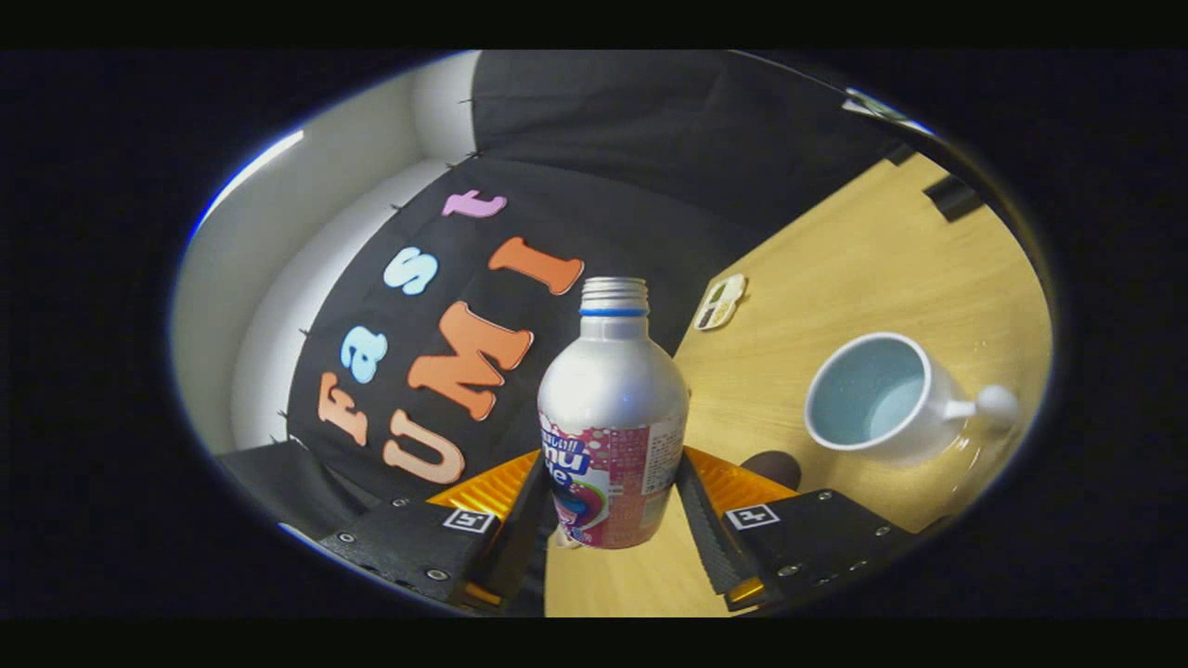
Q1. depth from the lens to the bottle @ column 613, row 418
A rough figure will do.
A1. About 10 centimeters.

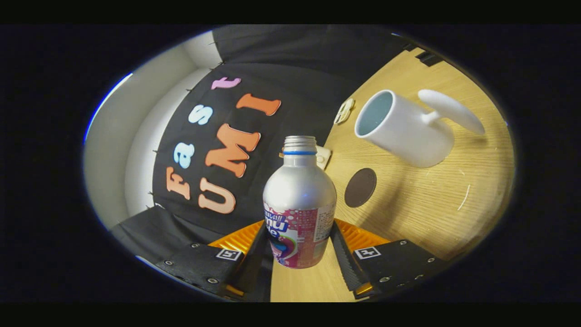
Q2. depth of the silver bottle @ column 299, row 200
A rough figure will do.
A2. About 10 centimeters.

